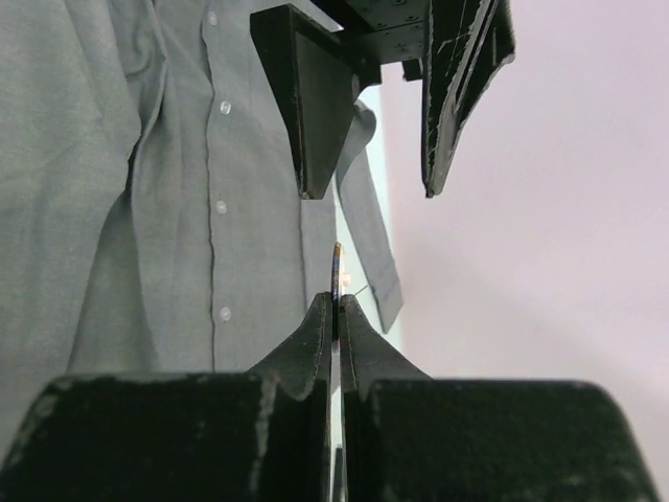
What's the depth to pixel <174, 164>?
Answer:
28.0 cm.
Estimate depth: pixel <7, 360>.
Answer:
18.9 cm.
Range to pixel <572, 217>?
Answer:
66.4 cm.
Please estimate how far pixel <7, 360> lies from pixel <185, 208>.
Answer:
15.6 cm.
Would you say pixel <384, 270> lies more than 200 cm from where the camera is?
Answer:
No.
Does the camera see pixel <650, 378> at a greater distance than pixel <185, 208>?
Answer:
Yes.
